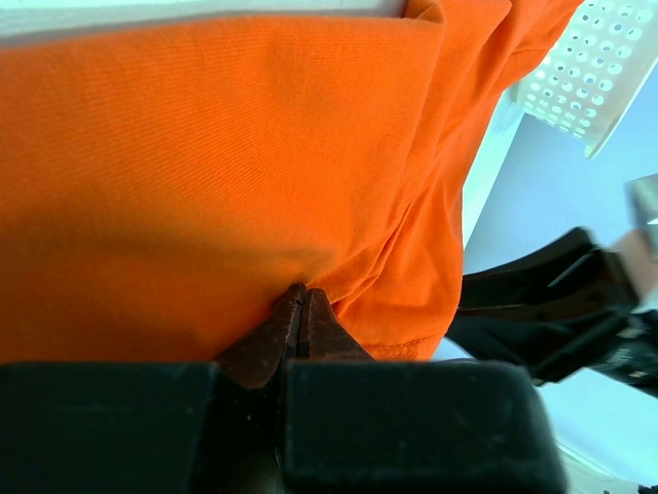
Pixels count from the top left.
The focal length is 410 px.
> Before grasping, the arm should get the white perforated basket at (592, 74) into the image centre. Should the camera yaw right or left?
right
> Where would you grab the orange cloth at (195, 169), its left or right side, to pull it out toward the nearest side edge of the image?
left
